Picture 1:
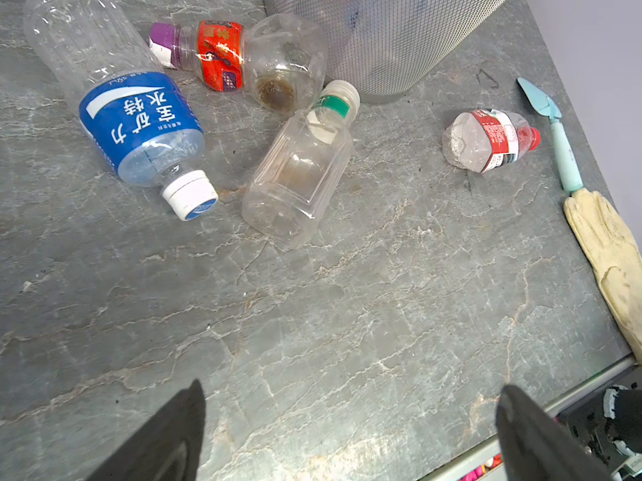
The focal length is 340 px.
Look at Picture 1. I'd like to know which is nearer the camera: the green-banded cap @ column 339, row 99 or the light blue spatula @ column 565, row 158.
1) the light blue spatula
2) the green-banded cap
2
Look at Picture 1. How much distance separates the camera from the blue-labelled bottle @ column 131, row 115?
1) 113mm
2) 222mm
2
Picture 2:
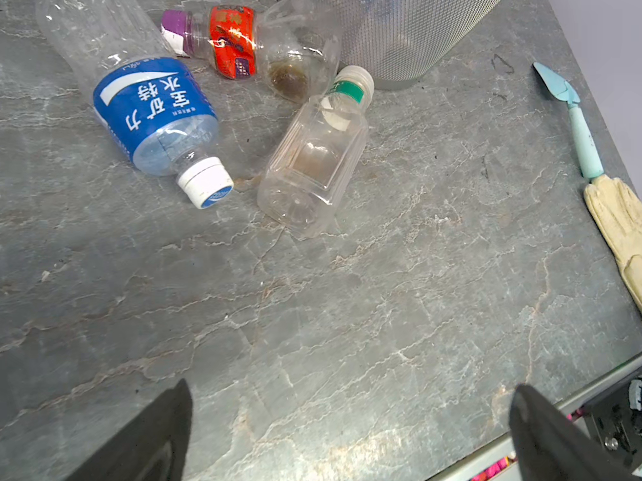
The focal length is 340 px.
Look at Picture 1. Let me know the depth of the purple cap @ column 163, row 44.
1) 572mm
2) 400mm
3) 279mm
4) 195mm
3
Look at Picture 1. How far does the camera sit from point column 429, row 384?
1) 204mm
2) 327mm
2
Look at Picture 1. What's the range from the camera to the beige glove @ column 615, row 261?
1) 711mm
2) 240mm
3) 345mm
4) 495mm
4
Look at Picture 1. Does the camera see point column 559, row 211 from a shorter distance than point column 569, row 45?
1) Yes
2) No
1
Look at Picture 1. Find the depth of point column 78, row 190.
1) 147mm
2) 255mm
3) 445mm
2
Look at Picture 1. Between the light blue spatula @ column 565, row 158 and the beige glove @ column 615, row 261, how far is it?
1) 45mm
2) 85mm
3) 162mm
3
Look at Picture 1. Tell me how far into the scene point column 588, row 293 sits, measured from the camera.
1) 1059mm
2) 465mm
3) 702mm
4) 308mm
2
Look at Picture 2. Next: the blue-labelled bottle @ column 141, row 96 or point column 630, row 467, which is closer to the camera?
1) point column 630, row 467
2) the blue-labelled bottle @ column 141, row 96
2
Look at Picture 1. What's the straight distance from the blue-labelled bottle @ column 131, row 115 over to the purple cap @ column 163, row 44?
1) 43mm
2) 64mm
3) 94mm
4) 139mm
3
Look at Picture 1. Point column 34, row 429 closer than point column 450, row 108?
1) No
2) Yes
2
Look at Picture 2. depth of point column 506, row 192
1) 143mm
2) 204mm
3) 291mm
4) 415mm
4
